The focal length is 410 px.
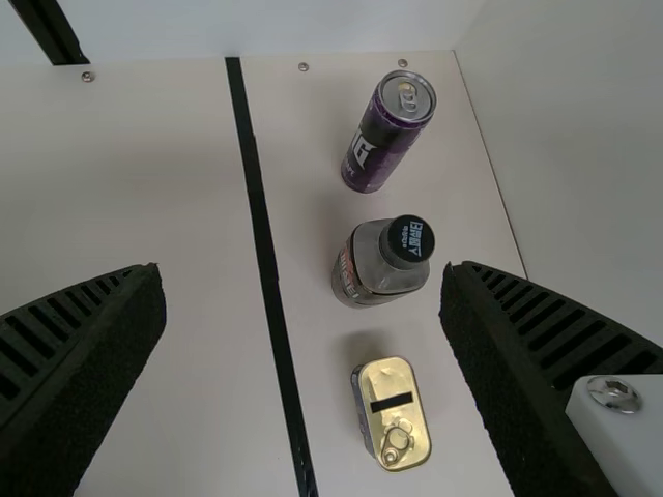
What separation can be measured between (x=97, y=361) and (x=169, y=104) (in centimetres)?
46.6

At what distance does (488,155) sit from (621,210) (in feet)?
0.66

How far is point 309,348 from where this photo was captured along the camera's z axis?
0.43m

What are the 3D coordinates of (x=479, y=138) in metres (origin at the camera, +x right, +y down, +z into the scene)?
(0.199, -0.149, 0.550)

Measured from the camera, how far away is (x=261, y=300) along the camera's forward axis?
435mm

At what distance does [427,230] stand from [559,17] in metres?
0.29

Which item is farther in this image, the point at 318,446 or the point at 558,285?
the point at 558,285

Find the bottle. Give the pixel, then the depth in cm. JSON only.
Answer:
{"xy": [383, 259], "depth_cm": 32.2}

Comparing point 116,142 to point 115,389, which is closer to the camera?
point 115,389

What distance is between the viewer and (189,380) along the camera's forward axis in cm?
39.9

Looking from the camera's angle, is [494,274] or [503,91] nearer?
[494,274]

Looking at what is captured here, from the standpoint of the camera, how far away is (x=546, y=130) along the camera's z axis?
0.45m

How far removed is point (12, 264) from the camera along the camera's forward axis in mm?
399

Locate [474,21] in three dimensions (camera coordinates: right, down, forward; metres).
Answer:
(0.189, -0.301, 0.535)

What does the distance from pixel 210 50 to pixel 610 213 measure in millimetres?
478

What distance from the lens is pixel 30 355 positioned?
7.5 cm

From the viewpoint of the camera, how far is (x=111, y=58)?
1.561 feet

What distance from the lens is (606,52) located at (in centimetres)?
36.9
